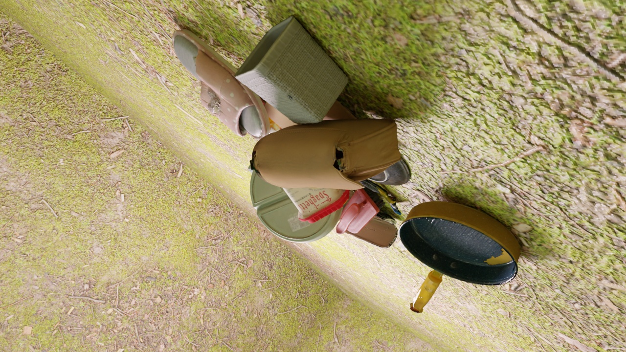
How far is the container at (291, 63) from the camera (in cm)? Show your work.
Opposite edges: (258, 42), (335, 101)
Actual size across the line of sight: about 13.0 cm
Apparent size = sqrt((335 - 258)^2 + (101 - 42)^2) = 97 px
Focal length: about 450 px
Depth = focal length * actual size / apparent size = 450 * 13.0 / 97 = 60.3 cm
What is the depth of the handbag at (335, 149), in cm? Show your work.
Opposite edges: (250, 160), (401, 156)
Actual size across the line of sight: about 21.6 cm
Apparent size = sqrt((401 - 250)^2 + (160 - 156)^2) = 151 px
Depth = focal length * actual size / apparent size = 450 * 21.6 / 151 = 64.4 cm
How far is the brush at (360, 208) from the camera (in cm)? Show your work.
Opposite edges: (336, 232), (370, 198)
Actual size across the line of sight: about 10.3 cm
Apparent size = sqrt((370 - 336)^2 + (232 - 198)^2) = 48 px
Depth = focal length * actual size / apparent size = 450 * 10.3 / 48 = 96.6 cm
